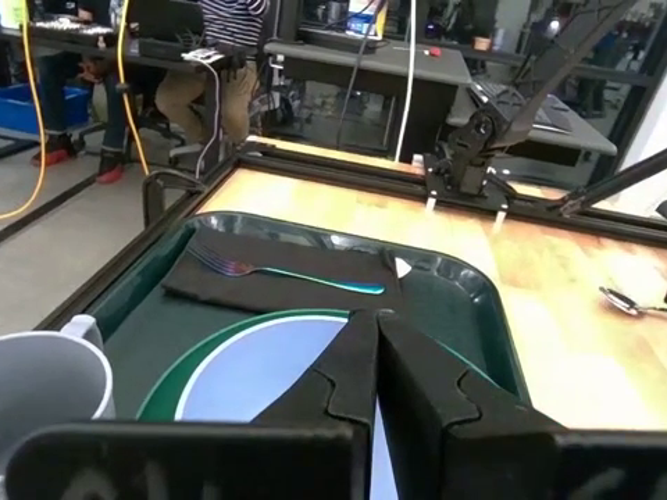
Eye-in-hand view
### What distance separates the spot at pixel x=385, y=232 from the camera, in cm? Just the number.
61

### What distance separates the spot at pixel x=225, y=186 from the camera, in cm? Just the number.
66

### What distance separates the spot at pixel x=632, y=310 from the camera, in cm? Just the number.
52

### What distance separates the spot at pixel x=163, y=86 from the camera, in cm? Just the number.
236

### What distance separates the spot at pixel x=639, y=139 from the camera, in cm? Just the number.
307

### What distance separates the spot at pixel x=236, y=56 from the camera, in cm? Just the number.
200

